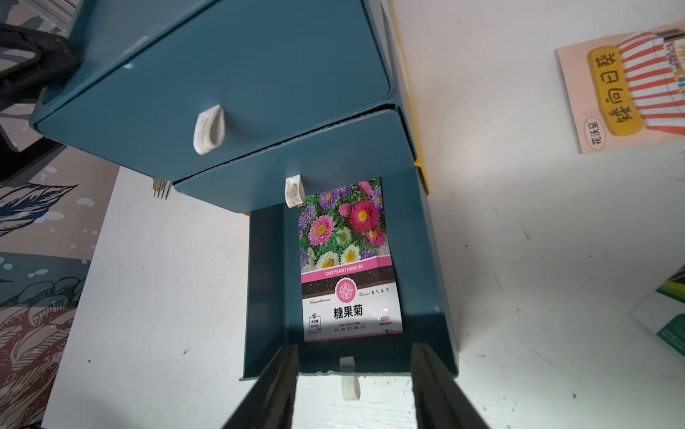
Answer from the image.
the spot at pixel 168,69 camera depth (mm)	116
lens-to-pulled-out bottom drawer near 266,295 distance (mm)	278
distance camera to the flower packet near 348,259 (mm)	282
